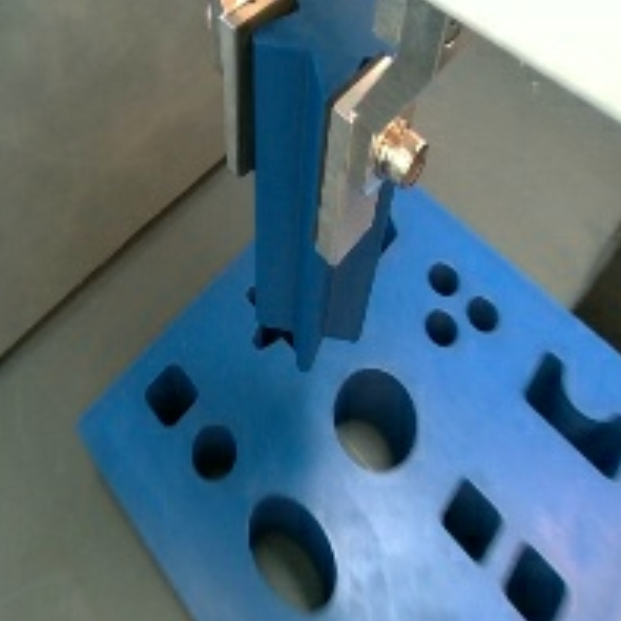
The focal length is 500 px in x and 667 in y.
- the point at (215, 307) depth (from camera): 0.28 m
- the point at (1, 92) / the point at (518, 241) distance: 0.37 m
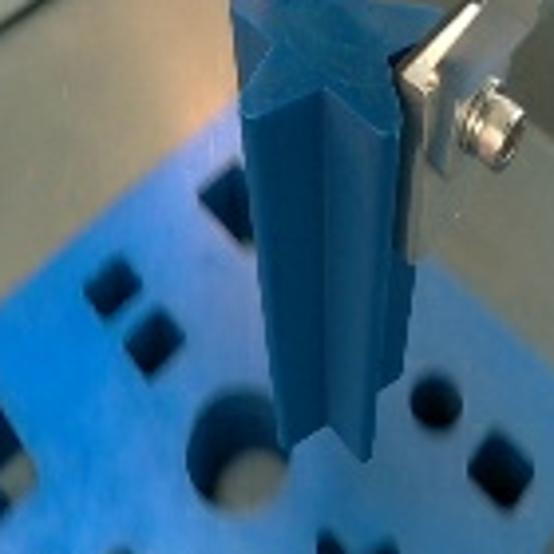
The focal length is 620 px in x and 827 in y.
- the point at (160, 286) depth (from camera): 0.29 m
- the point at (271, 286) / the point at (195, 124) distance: 0.29 m
